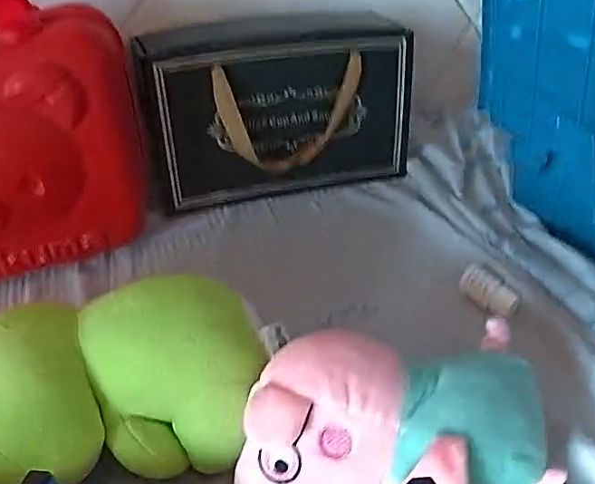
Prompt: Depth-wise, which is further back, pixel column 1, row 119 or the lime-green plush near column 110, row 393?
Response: Pixel column 1, row 119

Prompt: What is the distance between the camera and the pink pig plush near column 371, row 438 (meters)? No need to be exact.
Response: 0.27m

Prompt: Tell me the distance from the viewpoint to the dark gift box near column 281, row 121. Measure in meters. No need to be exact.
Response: 0.56m

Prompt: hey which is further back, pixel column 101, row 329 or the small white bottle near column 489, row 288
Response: The small white bottle near column 489, row 288

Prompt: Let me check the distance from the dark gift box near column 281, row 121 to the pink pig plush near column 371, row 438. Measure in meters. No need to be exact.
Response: 0.37m

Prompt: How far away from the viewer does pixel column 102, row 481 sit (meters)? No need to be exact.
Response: 0.31m

